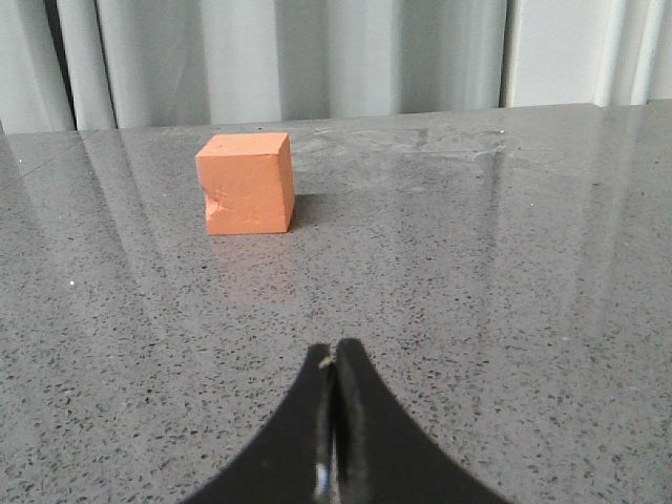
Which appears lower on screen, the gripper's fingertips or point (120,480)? Point (120,480)
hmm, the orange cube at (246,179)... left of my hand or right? Left
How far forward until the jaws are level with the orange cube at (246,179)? Approximately 26.3 cm
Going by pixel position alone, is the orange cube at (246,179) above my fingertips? Yes
